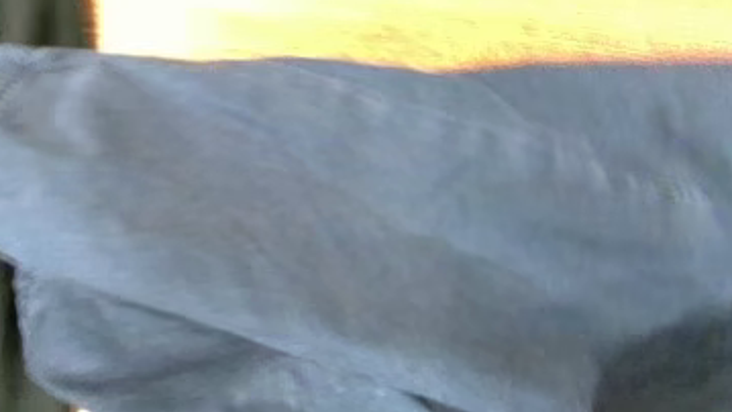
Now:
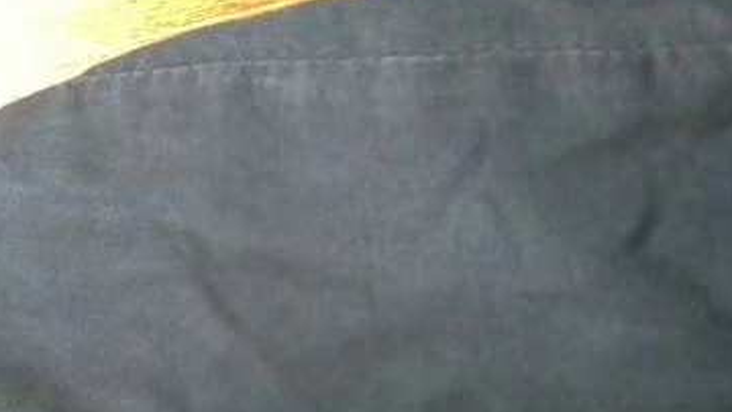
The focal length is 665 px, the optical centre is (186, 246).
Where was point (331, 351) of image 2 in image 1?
[349, 251]
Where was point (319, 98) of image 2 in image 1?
[384, 117]
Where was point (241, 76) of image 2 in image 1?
[348, 91]
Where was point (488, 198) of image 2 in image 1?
[453, 199]
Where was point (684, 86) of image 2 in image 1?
[564, 177]
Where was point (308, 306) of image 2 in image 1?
[344, 224]
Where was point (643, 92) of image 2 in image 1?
[544, 173]
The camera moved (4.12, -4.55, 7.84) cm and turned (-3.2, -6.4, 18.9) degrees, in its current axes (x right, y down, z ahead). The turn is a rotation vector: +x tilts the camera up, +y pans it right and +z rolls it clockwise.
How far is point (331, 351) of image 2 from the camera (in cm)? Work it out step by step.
Same point in image 1: (349, 251)
Lens distortion: small
Without the rotation = (349, 251) rotated by (3.2, 6.4, -18.9) degrees = (416, 146)
Parallax in y = 146 - 351 = -205 px
Pixels from centre = 146 - 246 = -100 px
Depth = (focal length × move down - pixels from centre × move ahead) / parallax = (665 × (-4.55) - (-100) × 7.84) / (-205) = (-3025.75 - (-784)) / (-205) = -2241.75 / (-205) = 10.9 cm
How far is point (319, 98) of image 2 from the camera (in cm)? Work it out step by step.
Same point in image 1: (384, 117)
Lens distortion: small
Without the rotation = (384, 117) rotated by (3.2, 6.4, -18.9) degrees = (408, 0)
Parallax in y = 0 - 98 = -98 px
Pixels from centre = 0 - 246 = -246 px
Depth = (focal length × move down - pixels from centre × move ahead) / parallax = (665 × (-4.55) - (-246) × 7.84) / (-98) = (-3025.75 - (-1928.64)) / (-98) = -1097.11 / (-98) = 11.2 cm
